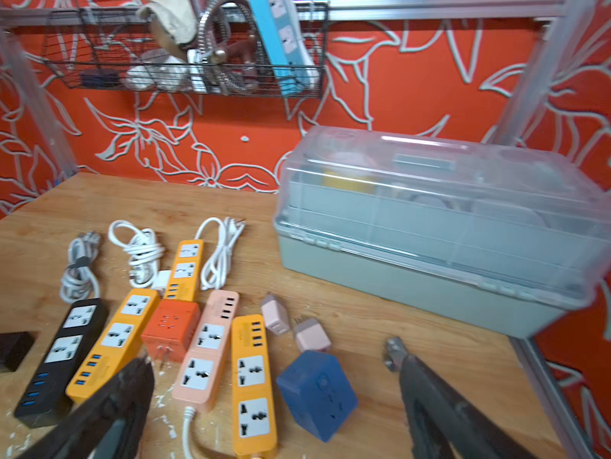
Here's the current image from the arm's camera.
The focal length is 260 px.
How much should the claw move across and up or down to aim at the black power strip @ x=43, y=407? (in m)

0.281 m left, then 0.236 m down.

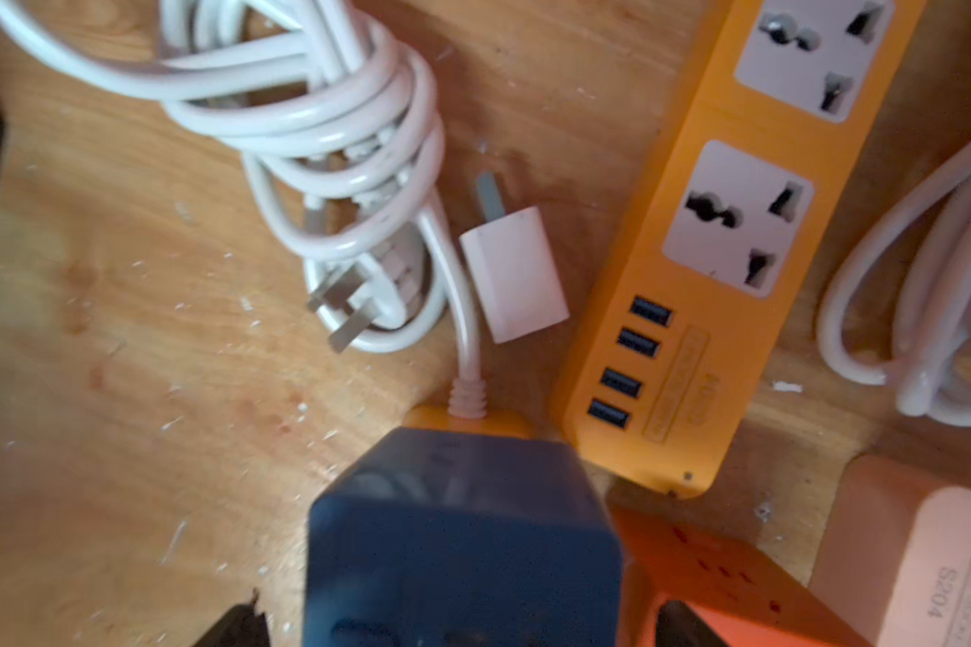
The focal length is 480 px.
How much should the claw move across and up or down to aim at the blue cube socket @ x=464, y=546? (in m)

0.001 m right, then 0.020 m up.

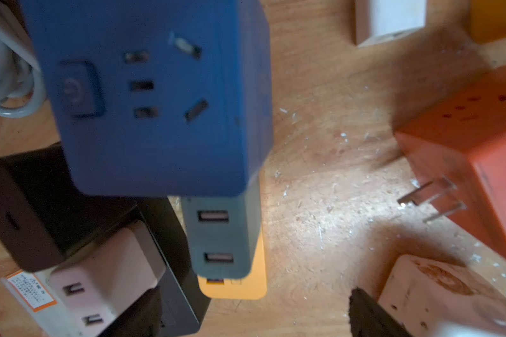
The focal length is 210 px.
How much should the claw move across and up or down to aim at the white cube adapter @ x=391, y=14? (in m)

0.067 m right, then 0.107 m up.

